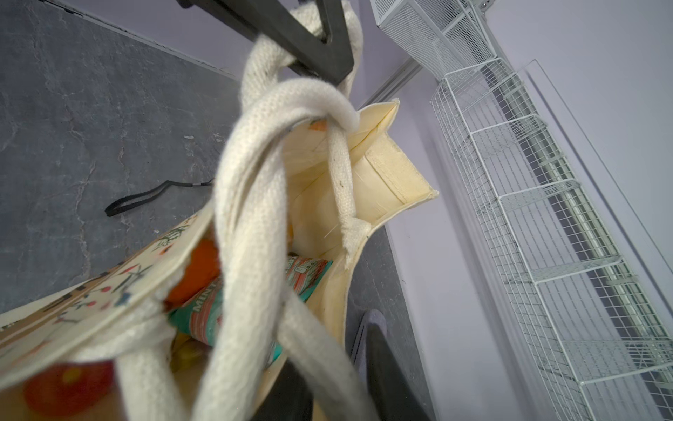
Could you estimate how far the point at (160, 165) is from the camera?
36.1cm
Is the point at (427, 291) farther from the camera than the point at (575, 299)? Answer yes or no.
yes
Range to the point at (517, 394)?
45.2cm
Let me check the distance from the point at (575, 299) to the point at (427, 291).
27.0cm
Find the depth of the point at (457, 186).
56.4cm
How far apart, point to point, are the point at (409, 294) and the point at (160, 165)?
59.4cm
Tell me the distance from the camera to the point at (409, 294).
61.8cm
What's the length of the vector from the point at (457, 186) to the point at (60, 119)?
69.7cm
